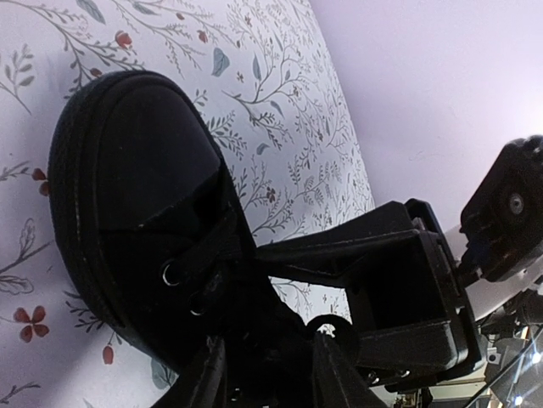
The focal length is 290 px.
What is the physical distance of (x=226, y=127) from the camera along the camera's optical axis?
0.655 ft

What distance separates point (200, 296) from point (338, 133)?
1.407 ft

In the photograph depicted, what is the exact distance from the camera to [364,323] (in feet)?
0.502

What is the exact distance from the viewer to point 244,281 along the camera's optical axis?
111 mm

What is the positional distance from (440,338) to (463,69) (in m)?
0.633

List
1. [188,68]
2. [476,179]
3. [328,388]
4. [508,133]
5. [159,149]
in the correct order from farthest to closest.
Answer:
[476,179] → [508,133] → [188,68] → [159,149] → [328,388]

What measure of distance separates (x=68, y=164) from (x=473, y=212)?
150 mm

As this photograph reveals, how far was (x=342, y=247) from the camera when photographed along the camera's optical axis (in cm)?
12.7

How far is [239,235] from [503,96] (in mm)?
688

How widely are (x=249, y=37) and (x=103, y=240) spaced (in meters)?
0.253

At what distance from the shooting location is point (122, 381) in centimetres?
9.8

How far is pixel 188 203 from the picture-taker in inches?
3.76

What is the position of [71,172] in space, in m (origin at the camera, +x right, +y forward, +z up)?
(-0.056, 0.068, 0.008)

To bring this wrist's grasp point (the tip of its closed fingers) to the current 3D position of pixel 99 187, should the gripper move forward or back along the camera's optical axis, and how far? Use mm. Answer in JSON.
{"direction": "back", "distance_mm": 23}

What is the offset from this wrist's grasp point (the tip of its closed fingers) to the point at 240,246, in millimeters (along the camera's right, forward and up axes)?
(-12, 27, 33)

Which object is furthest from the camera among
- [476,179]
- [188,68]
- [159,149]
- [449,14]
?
[476,179]

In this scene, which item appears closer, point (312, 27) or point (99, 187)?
point (99, 187)

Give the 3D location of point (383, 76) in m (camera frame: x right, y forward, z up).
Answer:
(0.255, 0.572, 0.274)

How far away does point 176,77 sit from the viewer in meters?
0.161

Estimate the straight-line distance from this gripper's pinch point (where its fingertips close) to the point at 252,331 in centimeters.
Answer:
1.5

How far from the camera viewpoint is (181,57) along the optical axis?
0.551 ft

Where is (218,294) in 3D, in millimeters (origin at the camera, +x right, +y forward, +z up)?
(-18, 99, -34)

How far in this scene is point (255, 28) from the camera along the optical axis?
0.887 ft

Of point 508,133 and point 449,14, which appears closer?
point 449,14

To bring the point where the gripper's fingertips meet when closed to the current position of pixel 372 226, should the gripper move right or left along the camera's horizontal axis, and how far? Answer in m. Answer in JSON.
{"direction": "right", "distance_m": 0.049}

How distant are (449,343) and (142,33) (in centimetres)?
22.2
